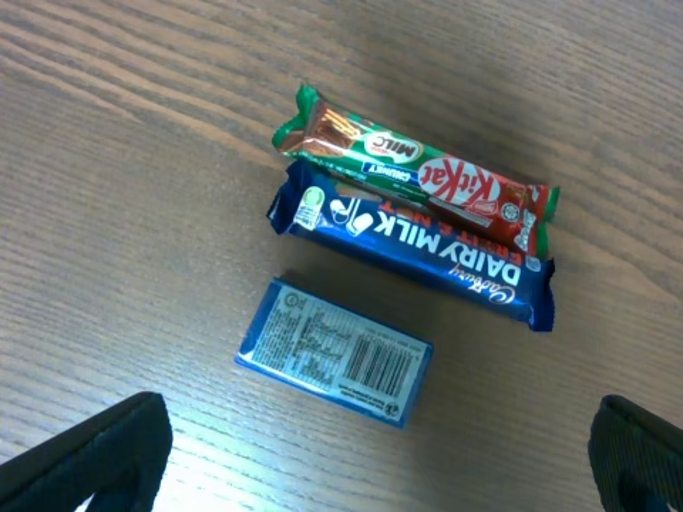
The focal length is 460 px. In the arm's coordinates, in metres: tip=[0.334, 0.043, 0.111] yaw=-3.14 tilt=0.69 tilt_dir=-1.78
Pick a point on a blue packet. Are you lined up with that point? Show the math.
Blue packet: pixel (313, 346)
Where the gripper would land if lowered straight down: (332, 388)
Gap right in the picture ≈ -0.009 m
Gap up in the picture ≈ 0.017 m
Picture right, in the arm's axes = (cos(yaw), sin(yaw)) = (cos(-3.14), sin(-3.14)) = (-1.000, -0.002)
Picture up, in the arm's axes = (-sin(yaw), cos(yaw)) = (0.002, -1.000)
Move = gap right × picture right + gap up × picture up = -0.009 × (-1.000, -0.002) + 0.017 × (0.002, -1.000) = (0.009, -0.017) m
New position = tip + move = (0.334, 0.043) + (0.009, -0.017) = (0.343, 0.026) m
Length of the move = √(0.009² + (-0.017)²) = 0.019 m
Lined up (within 0.02 m)? 0.019 < 0.02, so yes
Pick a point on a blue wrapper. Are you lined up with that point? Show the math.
Blue wrapper: pixel (326, 212)
Where the gripper would land if lowered straight down: (332, 388)
Gap right in the picture ≈ -0.005 m
Gap up in the picture ≈ 0.077 m
Picture right, in the arm's axes = (cos(yaw), sin(yaw)) = (cos(-3.14), sin(-3.14)) = (-1.000, -0.002)
Picture up, in the arm's axes = (-sin(yaw), cos(yaw)) = (0.002, -1.000)
Move = gap right × picture right + gap up × picture up = -0.005 × (-1.000, -0.002) + 0.077 × (0.002, -1.000) = (0.005, -0.077) m
New position = tip + move = (0.334, 0.043) + (0.005, -0.077) = (0.339, -0.034) m
Length of the move = √(0.005² + (-0.077)²) = 0.077 m
Lined up (within 0.02 m)? 0.077 ≥ 0.02, so no
